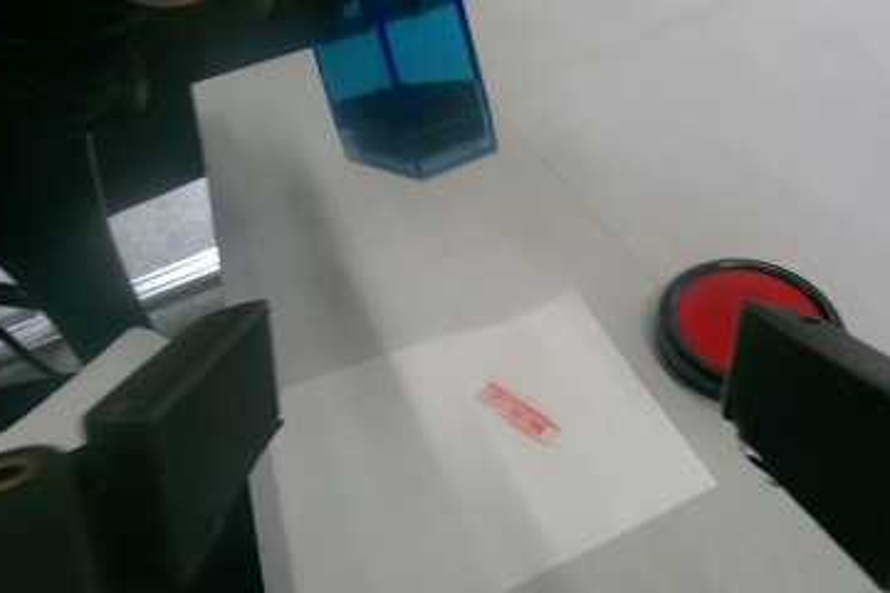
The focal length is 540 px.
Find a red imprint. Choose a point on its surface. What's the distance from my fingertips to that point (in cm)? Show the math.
Where the fingertips would meet: pixel (493, 327), depth ≈ 11.2 cm
Red imprint: pixel (517, 411), depth ≈ 22.0 cm
Ahead = object depth - fingertip depth = 22.0 - 11.2 = 10.8 cm
Right of the fingertips ≈ 1.8 cm
Down from the fingertips ≈ 4.1 cm
Straight-line distance = √(ahead² + right² + down²) = √(10.8² + 1.8² + 4.1²) = 11.7 cm
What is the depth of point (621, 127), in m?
0.329
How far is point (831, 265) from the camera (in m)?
0.242
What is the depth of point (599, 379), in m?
0.223
